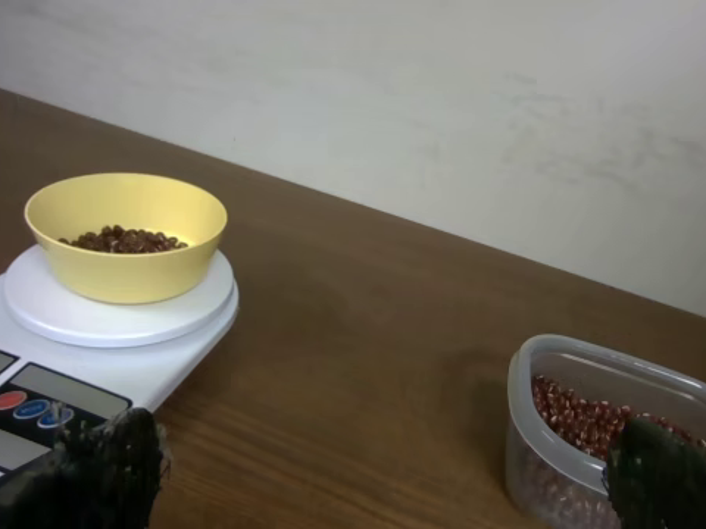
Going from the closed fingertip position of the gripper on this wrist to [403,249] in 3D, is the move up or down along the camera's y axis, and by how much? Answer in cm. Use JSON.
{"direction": "up", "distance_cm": 5.3}

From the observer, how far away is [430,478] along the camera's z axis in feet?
0.963

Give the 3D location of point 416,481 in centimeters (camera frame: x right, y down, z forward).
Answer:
(4.0, 13.3, 29.0)

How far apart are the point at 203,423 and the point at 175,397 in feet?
0.092

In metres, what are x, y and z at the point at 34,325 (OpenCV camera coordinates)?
(-0.191, 0.037, 0.301)

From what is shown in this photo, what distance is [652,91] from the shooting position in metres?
0.488

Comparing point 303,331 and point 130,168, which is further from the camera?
point 130,168

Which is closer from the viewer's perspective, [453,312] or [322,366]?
[322,366]

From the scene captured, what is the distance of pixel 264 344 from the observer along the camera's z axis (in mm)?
372

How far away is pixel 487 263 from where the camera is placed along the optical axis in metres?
0.570

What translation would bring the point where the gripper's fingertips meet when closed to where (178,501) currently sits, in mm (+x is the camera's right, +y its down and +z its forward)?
(-98, 89, 160)

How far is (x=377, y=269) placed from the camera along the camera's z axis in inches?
19.89

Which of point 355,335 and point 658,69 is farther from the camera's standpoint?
point 658,69

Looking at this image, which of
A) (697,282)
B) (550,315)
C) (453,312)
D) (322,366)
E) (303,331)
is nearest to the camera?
(322,366)

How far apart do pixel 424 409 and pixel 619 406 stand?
137 mm

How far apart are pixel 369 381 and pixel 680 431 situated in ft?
0.715

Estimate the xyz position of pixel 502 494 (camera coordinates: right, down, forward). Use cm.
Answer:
(9.4, 14.5, 29.2)

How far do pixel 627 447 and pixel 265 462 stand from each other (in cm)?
23.6

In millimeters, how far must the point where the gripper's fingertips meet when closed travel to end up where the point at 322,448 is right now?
221

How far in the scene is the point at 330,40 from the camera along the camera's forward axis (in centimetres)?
57.0

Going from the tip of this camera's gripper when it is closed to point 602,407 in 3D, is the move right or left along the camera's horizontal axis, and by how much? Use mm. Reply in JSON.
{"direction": "right", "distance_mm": 164}

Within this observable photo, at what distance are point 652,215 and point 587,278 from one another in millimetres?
108

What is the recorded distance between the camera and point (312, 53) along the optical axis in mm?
583

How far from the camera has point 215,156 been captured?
2.239 ft

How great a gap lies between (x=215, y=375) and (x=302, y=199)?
328mm

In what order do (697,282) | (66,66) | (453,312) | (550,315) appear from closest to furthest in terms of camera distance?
(453,312)
(550,315)
(697,282)
(66,66)

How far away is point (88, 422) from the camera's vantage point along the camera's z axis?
0.864ft
